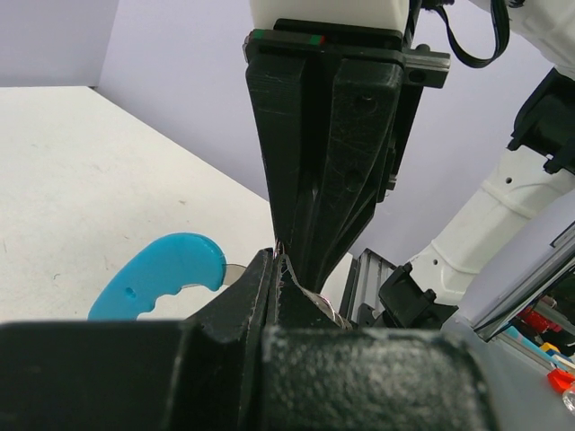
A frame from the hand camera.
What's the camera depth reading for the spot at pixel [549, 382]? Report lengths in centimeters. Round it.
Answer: 72
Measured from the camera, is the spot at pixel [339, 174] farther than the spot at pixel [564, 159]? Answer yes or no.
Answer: no
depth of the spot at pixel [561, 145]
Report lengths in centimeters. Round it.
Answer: 35
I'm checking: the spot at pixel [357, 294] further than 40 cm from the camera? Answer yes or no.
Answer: yes
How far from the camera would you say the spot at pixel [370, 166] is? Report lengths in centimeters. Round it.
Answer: 14
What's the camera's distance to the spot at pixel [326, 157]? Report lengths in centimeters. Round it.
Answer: 14
